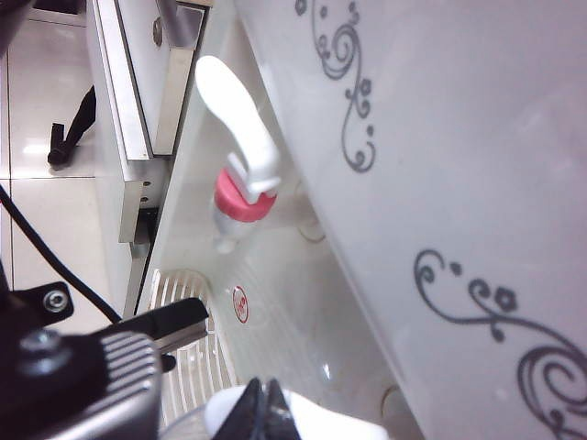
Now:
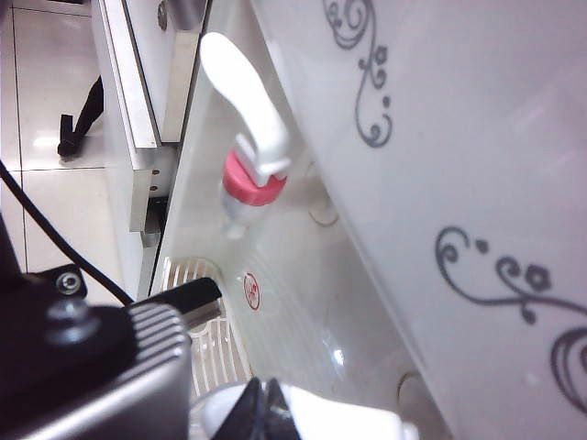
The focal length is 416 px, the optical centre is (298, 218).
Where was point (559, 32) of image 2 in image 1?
[524, 77]
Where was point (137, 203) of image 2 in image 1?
[127, 214]
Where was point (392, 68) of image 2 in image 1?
[375, 99]
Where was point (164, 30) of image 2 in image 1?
[159, 46]
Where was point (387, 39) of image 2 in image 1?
[371, 71]
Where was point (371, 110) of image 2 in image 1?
[356, 137]
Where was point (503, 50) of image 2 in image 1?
[474, 91]
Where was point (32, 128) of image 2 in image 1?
[22, 136]
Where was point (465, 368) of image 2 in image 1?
[441, 382]
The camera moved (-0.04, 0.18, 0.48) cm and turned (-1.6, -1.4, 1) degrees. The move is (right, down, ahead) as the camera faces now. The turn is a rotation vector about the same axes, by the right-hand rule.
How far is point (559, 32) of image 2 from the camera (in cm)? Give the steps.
Match in image 1: (524, 77)
Lens distortion: small
Without the rotation = (524, 77) rotated by (1.6, 1.4, -1) degrees = (537, 58)
Disparity in y = 58 - 32 = 26 px
Pixels from centre = 58 - 218 = -160 px
Depth = (focal length * move down - pixels from centre * move ahead) / disparity = (416 * 0.18 - (-160) * 0.48) / 26 = (74.88 - (-76.8)) / 26 = 151.68 / 26 = 5.8 cm
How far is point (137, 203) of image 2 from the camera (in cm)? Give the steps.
Match in image 1: (127, 214)
Lens distortion: small
Without the rotation = (127, 214) rotated by (1.6, 1.4, -1) degrees = (139, 205)
Disparity in x = 139 - 137 = 2 px, too small to triangulate
Depth by eye ≈ 39.5 cm
